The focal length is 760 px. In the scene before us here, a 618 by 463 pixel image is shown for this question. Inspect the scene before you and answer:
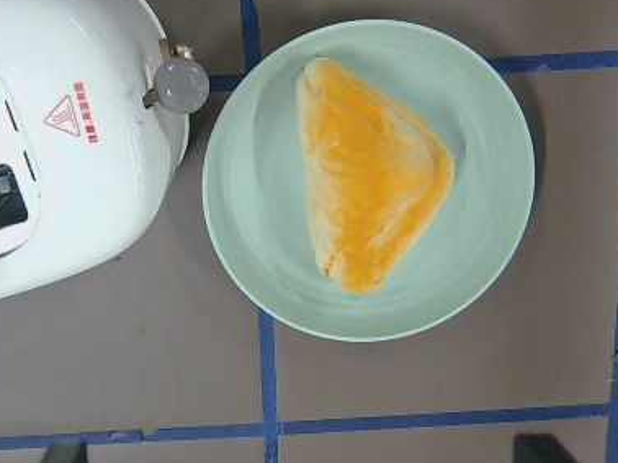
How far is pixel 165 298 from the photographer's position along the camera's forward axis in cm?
49.2

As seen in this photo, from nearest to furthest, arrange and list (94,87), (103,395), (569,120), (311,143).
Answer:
(94,87) → (311,143) → (569,120) → (103,395)

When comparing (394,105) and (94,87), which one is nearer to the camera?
(94,87)

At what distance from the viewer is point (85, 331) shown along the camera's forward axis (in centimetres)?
49.4

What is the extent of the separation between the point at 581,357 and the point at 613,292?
1.96 inches

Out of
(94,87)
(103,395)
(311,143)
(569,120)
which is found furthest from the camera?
(103,395)

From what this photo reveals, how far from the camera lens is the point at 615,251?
50.9 cm

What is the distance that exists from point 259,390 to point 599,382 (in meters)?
0.23

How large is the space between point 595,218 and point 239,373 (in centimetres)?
25.3

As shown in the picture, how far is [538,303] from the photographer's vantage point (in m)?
0.52

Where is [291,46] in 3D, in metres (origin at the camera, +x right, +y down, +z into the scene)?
(-0.010, -0.105, 0.426)

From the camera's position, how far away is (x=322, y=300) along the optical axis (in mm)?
491

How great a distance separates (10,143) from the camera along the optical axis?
0.30 m

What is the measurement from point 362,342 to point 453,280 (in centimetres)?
7.4

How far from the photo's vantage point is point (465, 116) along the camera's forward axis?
0.46 m

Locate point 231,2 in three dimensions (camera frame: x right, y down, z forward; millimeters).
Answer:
(-46, -136, 438)

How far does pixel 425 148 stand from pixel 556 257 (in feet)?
0.43

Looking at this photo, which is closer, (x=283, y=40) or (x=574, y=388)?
(x=283, y=40)

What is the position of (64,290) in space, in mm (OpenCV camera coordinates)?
(-159, 39, 484)

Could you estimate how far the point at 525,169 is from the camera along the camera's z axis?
18.26 inches

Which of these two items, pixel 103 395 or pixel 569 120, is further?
pixel 103 395

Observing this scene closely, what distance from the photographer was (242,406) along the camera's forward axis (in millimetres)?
521

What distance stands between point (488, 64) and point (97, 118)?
24.3 centimetres
